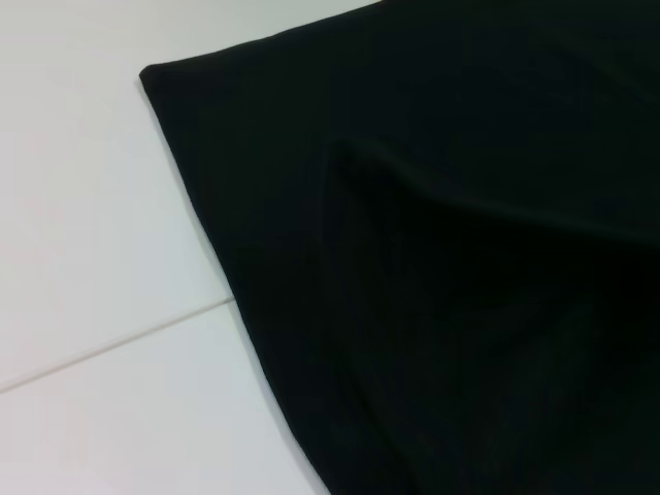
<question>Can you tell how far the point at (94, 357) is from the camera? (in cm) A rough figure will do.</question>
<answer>29</answer>
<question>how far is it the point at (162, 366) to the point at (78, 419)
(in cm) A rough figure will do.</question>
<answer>4</answer>
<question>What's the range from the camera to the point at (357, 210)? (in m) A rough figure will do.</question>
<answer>0.32</answer>
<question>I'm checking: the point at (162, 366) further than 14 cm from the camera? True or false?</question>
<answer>true</answer>
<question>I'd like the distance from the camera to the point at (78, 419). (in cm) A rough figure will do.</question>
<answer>27</answer>
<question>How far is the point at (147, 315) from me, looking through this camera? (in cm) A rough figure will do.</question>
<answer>30</answer>
